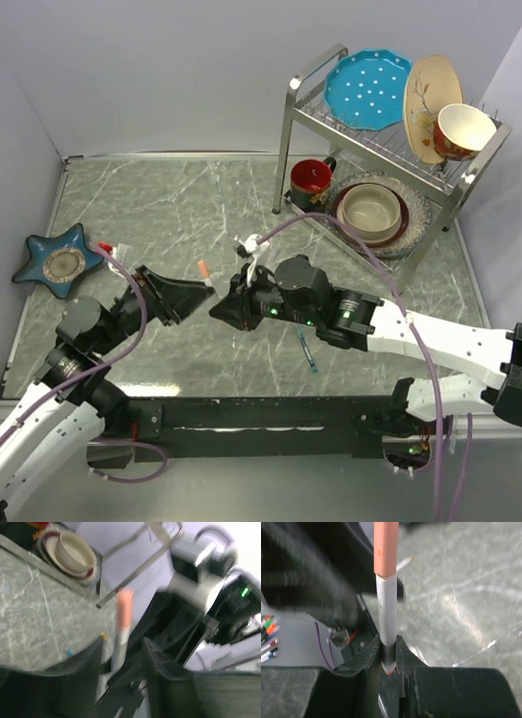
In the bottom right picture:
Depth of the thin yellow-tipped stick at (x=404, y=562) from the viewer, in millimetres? 472 mm
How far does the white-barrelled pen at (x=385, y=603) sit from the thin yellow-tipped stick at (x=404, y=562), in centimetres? 40.2 cm
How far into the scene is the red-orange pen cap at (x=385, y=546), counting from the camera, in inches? 3.2 in
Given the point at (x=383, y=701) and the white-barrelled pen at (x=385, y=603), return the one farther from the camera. The point at (x=383, y=701)
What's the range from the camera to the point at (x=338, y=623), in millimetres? 386 mm
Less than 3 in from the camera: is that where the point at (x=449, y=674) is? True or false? True
